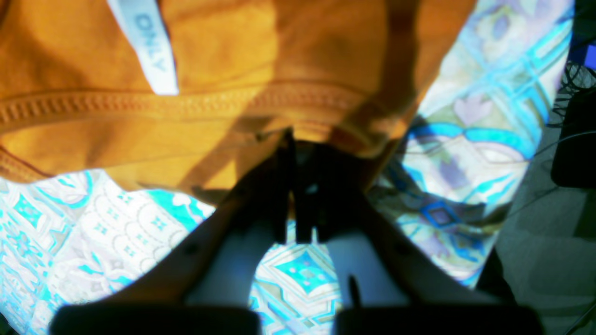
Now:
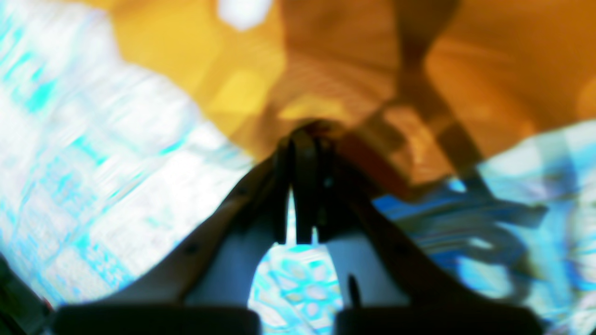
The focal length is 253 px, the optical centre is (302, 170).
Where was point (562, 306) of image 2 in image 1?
hidden
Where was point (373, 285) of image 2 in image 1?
on the gripper
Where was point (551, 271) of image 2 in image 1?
hidden
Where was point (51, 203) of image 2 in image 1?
[10, 260]
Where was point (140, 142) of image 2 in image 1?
[62, 198]
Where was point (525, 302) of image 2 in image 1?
hidden
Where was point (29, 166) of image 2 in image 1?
out of view
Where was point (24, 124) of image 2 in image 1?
out of view
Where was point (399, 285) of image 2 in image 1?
on the gripper
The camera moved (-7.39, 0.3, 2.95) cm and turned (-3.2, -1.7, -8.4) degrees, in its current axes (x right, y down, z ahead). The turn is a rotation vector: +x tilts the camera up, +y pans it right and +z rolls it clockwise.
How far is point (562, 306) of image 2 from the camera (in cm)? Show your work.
Match in image 1: hidden, so can't triangulate
Depth ≈ 11.8 cm
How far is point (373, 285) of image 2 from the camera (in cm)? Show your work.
Match in image 1: it moves with the camera, so can't triangulate
Depth ≈ 6.7 cm
